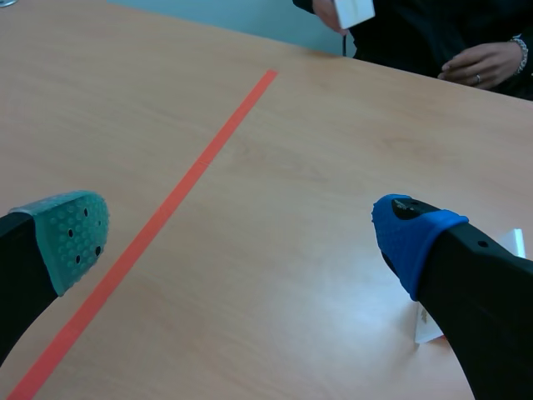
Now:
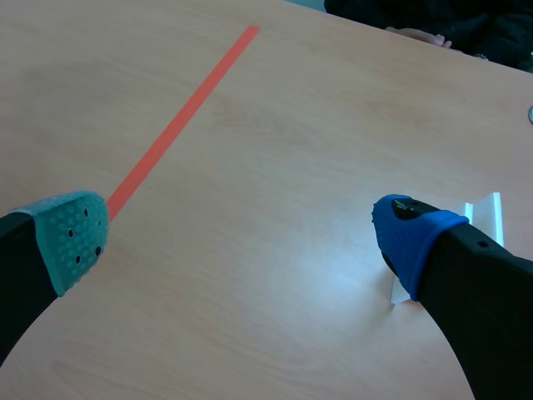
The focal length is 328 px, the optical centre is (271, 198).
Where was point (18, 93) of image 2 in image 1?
[58, 141]
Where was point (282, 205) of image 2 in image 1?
[301, 242]
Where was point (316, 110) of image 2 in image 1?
[332, 148]
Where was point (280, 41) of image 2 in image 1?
[296, 84]
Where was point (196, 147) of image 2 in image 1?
[218, 187]
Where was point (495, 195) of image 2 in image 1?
[517, 232]
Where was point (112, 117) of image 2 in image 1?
[140, 160]
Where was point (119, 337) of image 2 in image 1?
[142, 375]
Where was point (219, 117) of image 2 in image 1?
[239, 158]
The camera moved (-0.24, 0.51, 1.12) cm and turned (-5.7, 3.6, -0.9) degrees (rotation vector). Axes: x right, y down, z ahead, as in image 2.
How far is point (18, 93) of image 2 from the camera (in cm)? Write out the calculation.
Same point in image 1: (58, 141)
Lens distortion: small
With the camera's turn undone = (58, 141) rotated by (5.7, -3.6, 0.9) degrees = (23, 99)
Parallax in y = 99 - 93 = 6 px, too small to triangulate
Depth ≈ 43.8 cm
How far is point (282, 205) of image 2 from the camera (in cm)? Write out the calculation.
Same point in image 1: (301, 242)
Lens distortion: small
With the camera's turn undone = (301, 242) rotated by (5.7, -3.6, 0.9) degrees = (280, 209)
Parallax in y = 209 - 205 = 4 px, too small to triangulate
Depth ≈ 37.9 cm
